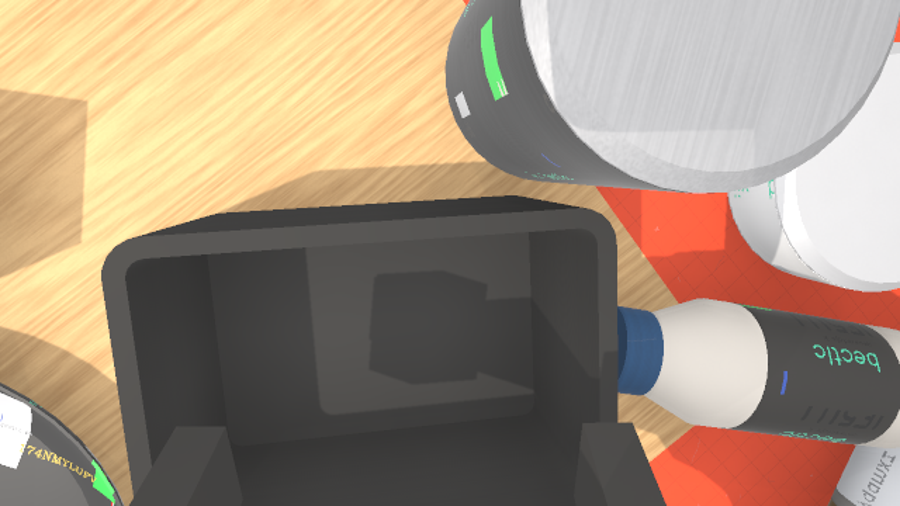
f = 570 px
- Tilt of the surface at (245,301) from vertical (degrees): 90
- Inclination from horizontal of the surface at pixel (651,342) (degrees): 29
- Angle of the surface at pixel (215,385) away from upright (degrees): 1
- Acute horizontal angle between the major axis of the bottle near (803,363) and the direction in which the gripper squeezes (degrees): 11
